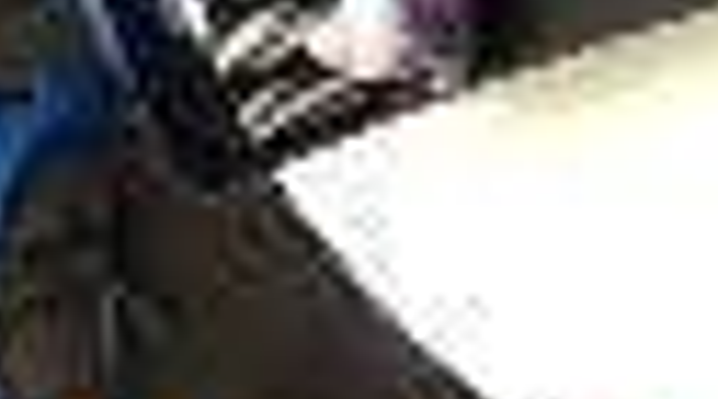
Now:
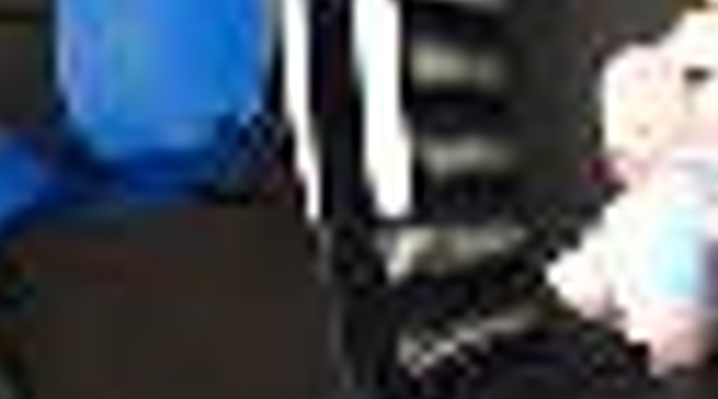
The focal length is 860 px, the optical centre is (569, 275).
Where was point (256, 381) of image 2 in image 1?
hidden
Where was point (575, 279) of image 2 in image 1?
[327, 43]
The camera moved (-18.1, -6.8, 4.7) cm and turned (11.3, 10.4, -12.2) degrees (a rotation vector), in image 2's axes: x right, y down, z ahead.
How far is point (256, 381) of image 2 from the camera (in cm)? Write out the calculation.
Same point in image 1: hidden, so can't triangulate
Estimated depth ≈ 168.0 cm
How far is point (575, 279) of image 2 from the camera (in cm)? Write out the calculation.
Same point in image 1: (327, 43)
Lens distortion: too large to triangulate
Estimated depth ≈ 36.2 cm
